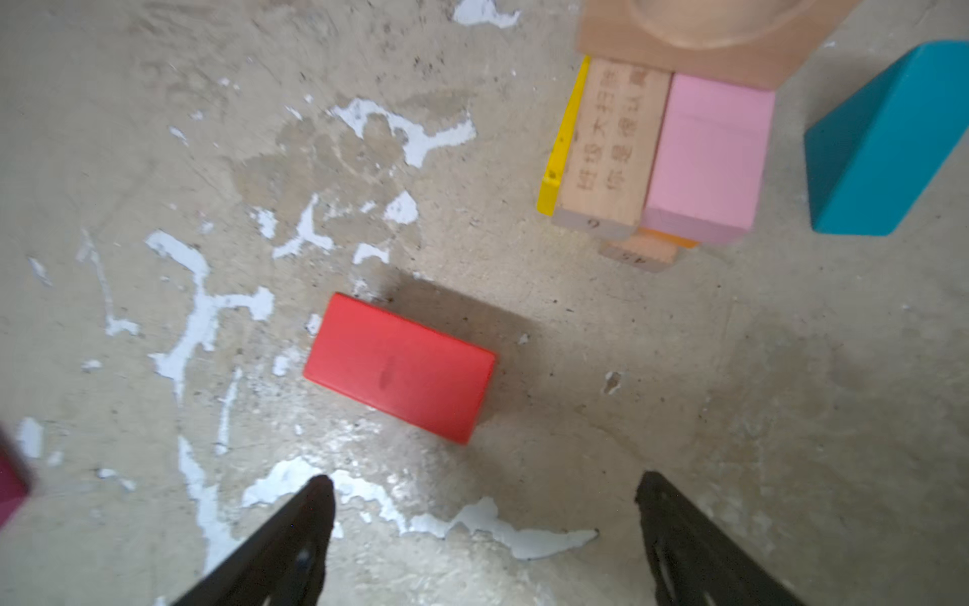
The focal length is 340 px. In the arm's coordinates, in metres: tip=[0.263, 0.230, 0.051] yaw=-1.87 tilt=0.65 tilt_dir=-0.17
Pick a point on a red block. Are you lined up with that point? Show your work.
Red block: pixel (405, 369)
Going straight down, the gripper lands at: (489, 456)
Offset right in the image ≈ -0.026 m
Offset up in the image ≈ 0.033 m
Image right, in the arm's axes = (cos(yaw), sin(yaw)) = (cos(-1.87), sin(-1.87)) = (-0.295, -0.956)
Image up, in the arm's axes = (-sin(yaw), cos(yaw)) = (0.956, -0.295)
Move = offset right × image right + offset up × image up = -0.026 × (-0.295, -0.956) + 0.033 × (0.956, -0.295) = (0.039, 0.015) m
Goal = tip + move = (0.263, 0.230) + (0.039, 0.015) = (0.302, 0.245) m
Distance to move = √(0.039² + 0.015²) = 0.042 m
Lined up (within 0.02 m)? 0.042 ≥ 0.02, so no
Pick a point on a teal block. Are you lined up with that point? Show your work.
Teal block: pixel (879, 146)
Going straight down, the gripper lands at: (489, 456)
Offset right in the image ≈ 0.136 m
Offset up in the image ≈ 0.103 m
Image right, in the arm's axes = (cos(yaw), sin(yaw)) = (cos(-1.87), sin(-1.87)) = (-0.295, -0.956)
Image up, in the arm's axes = (-sin(yaw), cos(yaw)) = (0.956, -0.295)
Move = offset right × image right + offset up × image up = 0.136 × (-0.295, -0.956) + 0.103 × (0.956, -0.295) = (0.058, -0.160) m
Goal = tip + move = (0.263, 0.230) + (0.058, -0.160) = (0.321, 0.070) m
Distance to move = √(0.058² + (-0.160)²) = 0.170 m
Lined up (within 0.02 m)? 0.170 ≥ 0.02, so no
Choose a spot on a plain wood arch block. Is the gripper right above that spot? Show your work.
Plain wood arch block: pixel (745, 43)
Going straight down, the gripper lands at: (489, 456)
Offset right in the image ≈ 0.070 m
Offset up in the image ≈ 0.109 m
Image right, in the arm's axes = (cos(yaw), sin(yaw)) = (cos(-1.87), sin(-1.87)) = (-0.295, -0.956)
Image up, in the arm's axes = (-sin(yaw), cos(yaw)) = (0.956, -0.295)
Move = offset right × image right + offset up × image up = 0.070 × (-0.295, -0.956) + 0.109 × (0.956, -0.295) = (0.084, -0.099) m
Goal = tip + move = (0.263, 0.230) + (0.084, -0.099) = (0.347, 0.131) m
Distance to move = √(0.084² + (-0.099)²) = 0.130 m
Lined up (within 0.02 m)? 0.130 ≥ 0.02, so no
